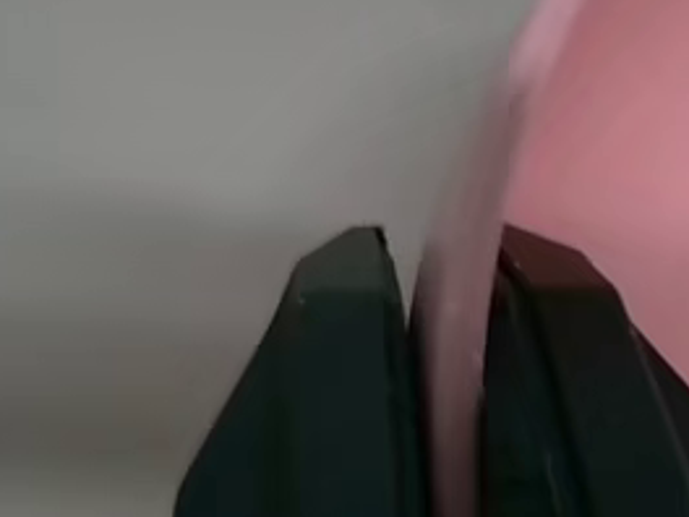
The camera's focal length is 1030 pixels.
**I need the actual distance from pixel (74, 251) to pixel (679, 202), not the on-screen one. Answer in centimeters. No need to be exact. Answer in a sentence.**
A string stretched from pixel (74, 251) to pixel (679, 202) would measure 8 centimetres.

**the camera and pixel (431, 366) less than 5 centimetres apart? (Y/N)**
N

**Pixel (92, 231) is how far from pixel (588, 439)? Answer in centimeters. No need to be exact. Answer in a sentence.**
The distance of pixel (588, 439) from pixel (92, 231) is about 10 centimetres.

**How far is pixel (390, 413) away from pixel (431, 366)? Answer in centimeters. No need to be exact. Answer in a sentence.**
The segment joining pixel (390, 413) and pixel (431, 366) has a length of 1 centimetre.

